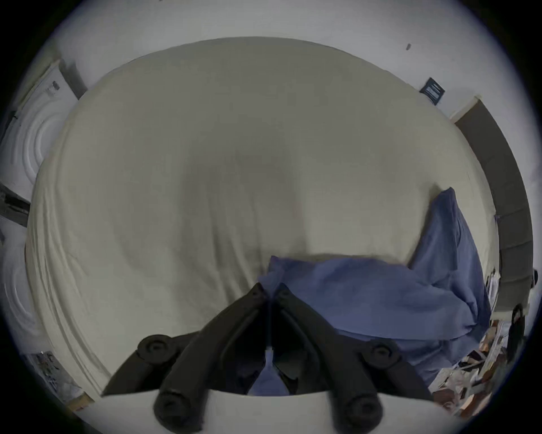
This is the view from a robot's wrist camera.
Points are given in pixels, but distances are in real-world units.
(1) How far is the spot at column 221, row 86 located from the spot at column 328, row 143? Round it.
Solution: ~7 inches
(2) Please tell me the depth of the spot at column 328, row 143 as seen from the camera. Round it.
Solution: ~6 inches
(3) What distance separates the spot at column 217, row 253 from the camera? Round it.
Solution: ~5 inches
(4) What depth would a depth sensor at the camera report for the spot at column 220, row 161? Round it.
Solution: ~6 inches
